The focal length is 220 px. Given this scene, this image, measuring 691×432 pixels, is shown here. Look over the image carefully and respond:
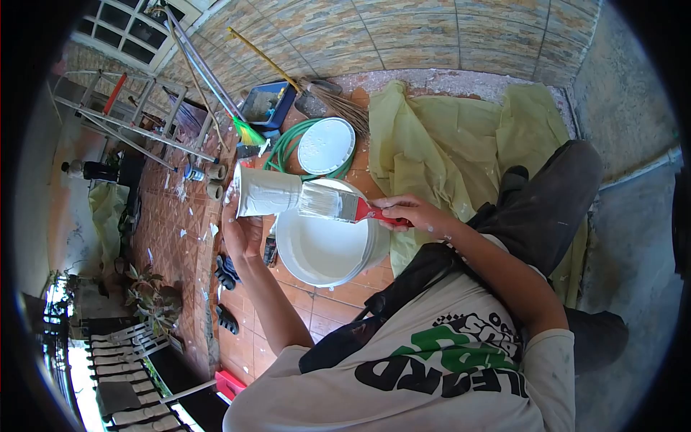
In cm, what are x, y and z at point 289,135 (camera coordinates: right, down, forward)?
(-35.3, -49.3, 113.2)

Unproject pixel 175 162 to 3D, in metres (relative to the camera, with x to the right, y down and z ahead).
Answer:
(-1.933, -0.667, 1.764)

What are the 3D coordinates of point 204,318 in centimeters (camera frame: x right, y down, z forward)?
(-105.1, 67.6, 120.1)

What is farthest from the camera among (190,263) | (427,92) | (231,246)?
(190,263)

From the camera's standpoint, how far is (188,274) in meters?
1.350

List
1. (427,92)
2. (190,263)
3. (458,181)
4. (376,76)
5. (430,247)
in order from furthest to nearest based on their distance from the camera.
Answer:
1. (190,263)
2. (376,76)
3. (427,92)
4. (458,181)
5. (430,247)

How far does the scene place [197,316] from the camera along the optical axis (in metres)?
1.240

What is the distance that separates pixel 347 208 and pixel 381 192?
618mm

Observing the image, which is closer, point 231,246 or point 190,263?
point 231,246

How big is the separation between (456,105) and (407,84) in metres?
0.289

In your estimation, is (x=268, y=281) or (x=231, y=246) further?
(x=268, y=281)

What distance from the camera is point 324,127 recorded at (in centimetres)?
102.5

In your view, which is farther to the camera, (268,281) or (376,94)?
(376,94)

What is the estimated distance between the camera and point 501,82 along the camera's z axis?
78.5 centimetres

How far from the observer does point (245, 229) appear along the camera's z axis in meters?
0.369

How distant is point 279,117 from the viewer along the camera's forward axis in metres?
1.153

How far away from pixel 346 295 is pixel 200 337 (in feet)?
4.232

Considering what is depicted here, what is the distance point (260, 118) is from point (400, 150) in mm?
1019

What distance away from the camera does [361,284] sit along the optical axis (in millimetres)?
916

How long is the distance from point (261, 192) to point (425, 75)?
1.093 meters

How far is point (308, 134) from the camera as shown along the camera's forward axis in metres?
1.056

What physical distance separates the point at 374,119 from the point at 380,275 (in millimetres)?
683

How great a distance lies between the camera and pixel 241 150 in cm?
128.5
